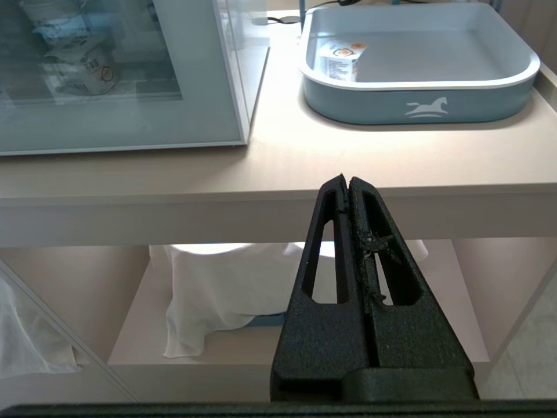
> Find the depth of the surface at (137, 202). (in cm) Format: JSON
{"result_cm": 46.2}
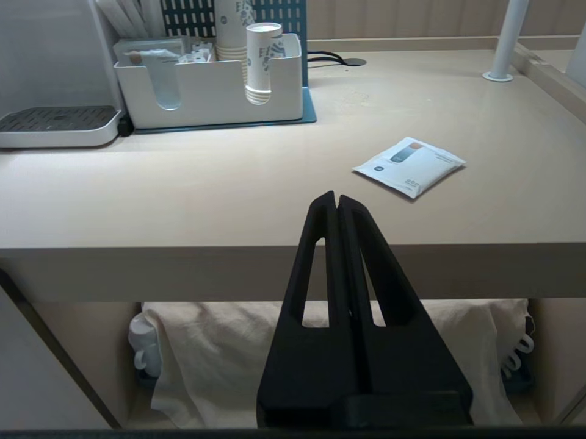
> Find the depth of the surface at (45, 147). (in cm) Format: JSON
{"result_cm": 61.4}
